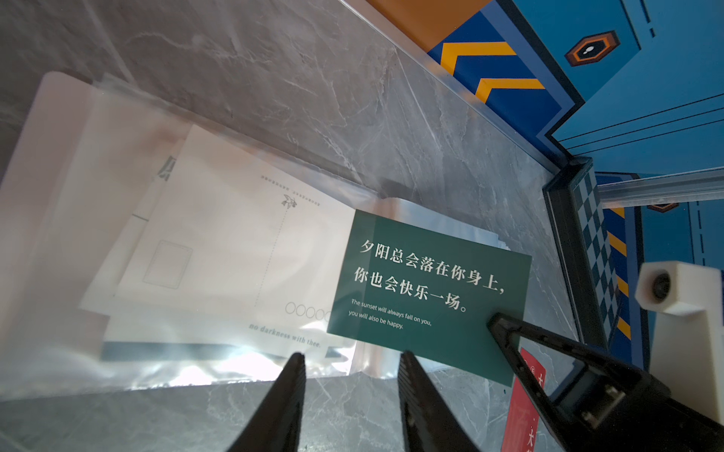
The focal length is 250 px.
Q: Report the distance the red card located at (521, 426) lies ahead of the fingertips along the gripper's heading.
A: about 5.3 inches
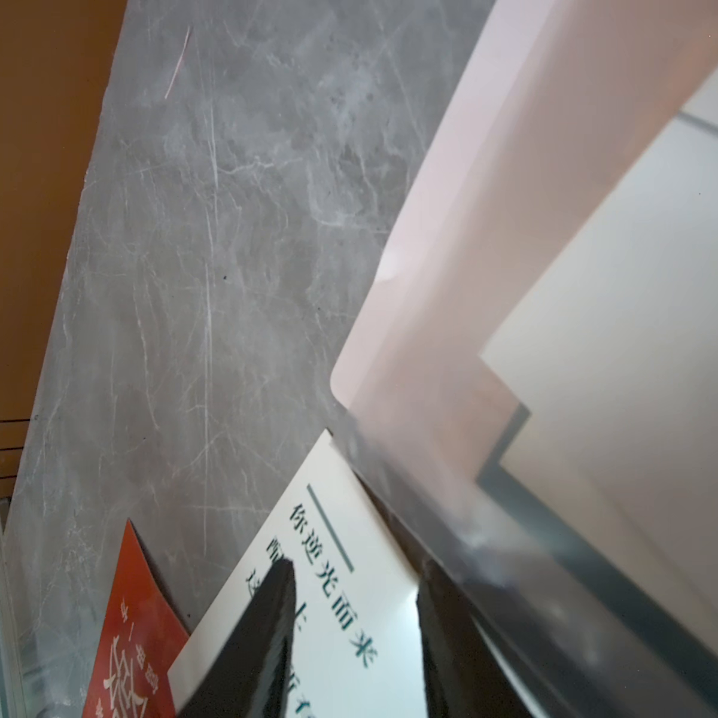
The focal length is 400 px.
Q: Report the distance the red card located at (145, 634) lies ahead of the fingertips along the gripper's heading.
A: about 2.1 inches
